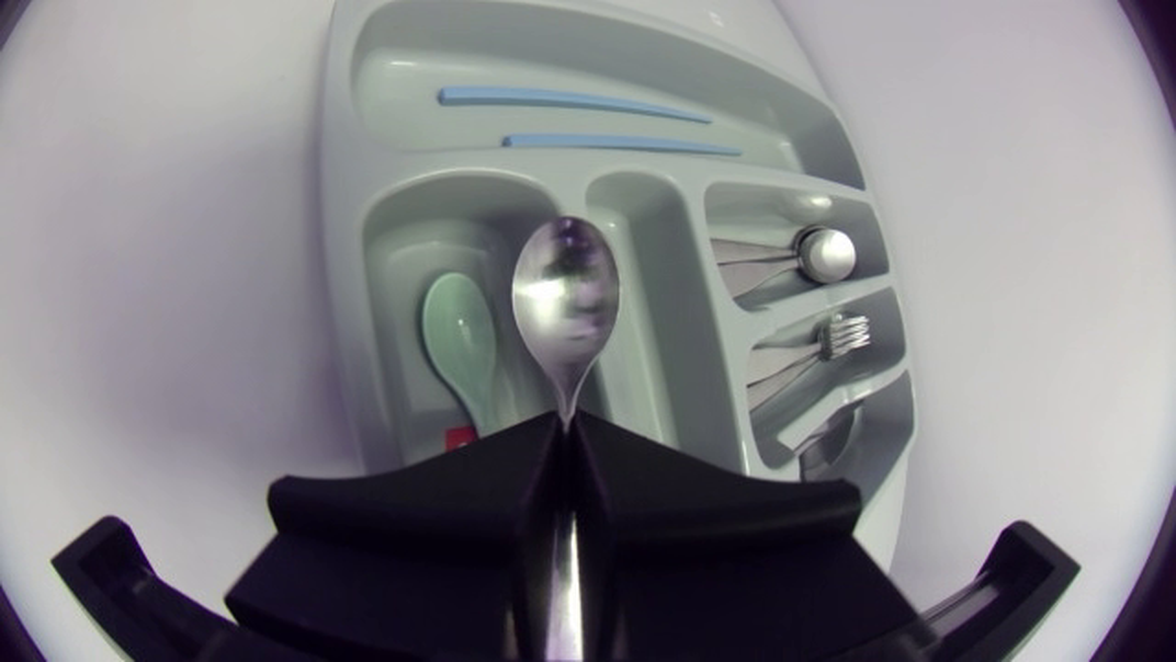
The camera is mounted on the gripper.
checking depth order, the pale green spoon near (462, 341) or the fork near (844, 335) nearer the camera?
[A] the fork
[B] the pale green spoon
B
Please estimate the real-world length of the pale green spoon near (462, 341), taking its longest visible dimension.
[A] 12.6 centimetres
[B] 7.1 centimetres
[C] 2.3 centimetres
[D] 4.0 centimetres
D
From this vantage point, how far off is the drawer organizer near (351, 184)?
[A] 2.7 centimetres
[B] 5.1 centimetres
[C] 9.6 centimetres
C
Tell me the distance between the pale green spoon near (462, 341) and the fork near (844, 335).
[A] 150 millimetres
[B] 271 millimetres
B
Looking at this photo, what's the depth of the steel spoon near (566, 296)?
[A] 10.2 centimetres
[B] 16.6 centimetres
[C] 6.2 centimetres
A
